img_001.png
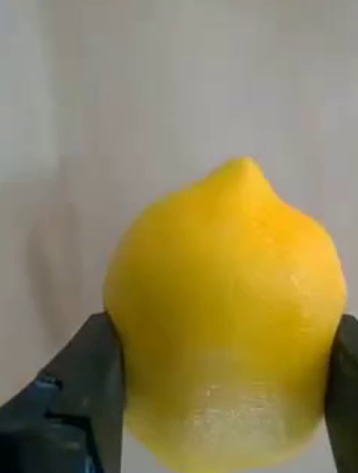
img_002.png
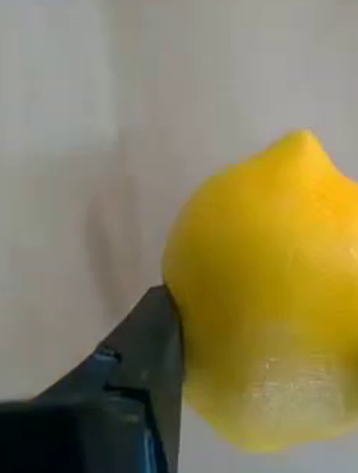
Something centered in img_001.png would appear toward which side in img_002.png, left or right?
right

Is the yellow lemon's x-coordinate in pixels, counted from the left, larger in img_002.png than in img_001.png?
yes

